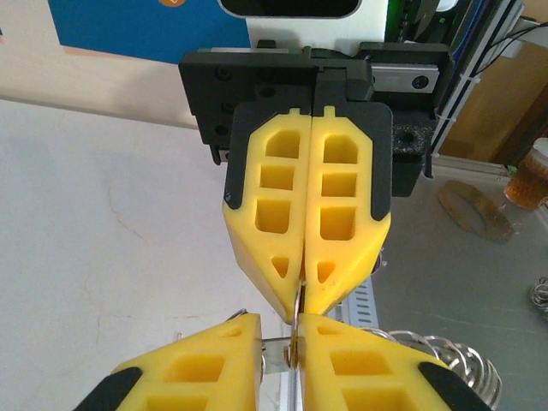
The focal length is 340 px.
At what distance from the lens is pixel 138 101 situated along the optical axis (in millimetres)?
733

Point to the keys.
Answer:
(275, 346)

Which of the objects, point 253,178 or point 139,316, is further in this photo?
point 139,316

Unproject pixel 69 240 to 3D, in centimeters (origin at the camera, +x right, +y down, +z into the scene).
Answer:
(-29.8, 5.1, 48.6)

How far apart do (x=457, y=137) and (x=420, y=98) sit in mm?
896

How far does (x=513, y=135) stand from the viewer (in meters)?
0.912

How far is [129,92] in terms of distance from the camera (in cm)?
72.2

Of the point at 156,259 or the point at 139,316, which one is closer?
the point at 139,316

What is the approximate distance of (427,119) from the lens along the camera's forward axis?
5.54 inches

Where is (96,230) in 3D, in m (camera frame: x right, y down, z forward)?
(-0.268, 0.039, 0.504)

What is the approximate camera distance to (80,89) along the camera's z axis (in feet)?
2.385

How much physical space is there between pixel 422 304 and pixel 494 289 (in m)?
0.136

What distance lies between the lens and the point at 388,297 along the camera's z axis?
48.7 centimetres

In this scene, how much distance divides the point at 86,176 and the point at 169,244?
0.218 metres

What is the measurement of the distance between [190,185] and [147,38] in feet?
0.997

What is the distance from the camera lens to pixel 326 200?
0.333 feet

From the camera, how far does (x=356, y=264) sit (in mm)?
96

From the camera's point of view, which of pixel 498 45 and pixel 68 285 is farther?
pixel 498 45
